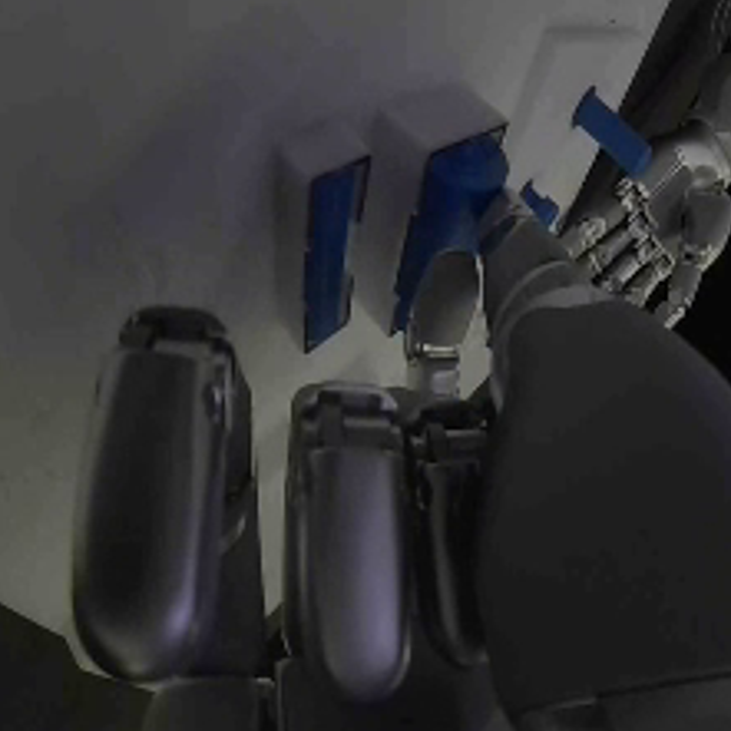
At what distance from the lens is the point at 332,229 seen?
10.9 cm

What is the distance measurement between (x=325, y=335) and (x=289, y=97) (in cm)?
6.0

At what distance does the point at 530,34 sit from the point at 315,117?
85mm

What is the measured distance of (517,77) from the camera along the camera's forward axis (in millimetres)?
140

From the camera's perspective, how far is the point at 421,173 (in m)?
0.11

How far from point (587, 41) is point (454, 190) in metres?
0.11

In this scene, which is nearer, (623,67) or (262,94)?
(262,94)

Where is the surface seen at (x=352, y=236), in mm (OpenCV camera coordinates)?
(-4, -27, 117)

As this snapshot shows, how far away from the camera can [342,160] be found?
3.88 inches

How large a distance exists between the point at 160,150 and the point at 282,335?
0.230 feet

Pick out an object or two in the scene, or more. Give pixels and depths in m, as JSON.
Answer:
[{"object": "block", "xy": [458, 229], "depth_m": 0.122}]

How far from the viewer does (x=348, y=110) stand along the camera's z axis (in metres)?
0.10

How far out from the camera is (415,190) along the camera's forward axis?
0.387 ft

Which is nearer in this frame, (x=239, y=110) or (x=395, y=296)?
(x=239, y=110)

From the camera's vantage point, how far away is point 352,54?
0.09m

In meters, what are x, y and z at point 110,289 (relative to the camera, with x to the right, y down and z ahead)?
(-0.054, -0.012, 0.087)

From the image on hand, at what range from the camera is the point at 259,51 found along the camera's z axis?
0.257 ft

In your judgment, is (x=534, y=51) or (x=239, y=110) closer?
(x=239, y=110)
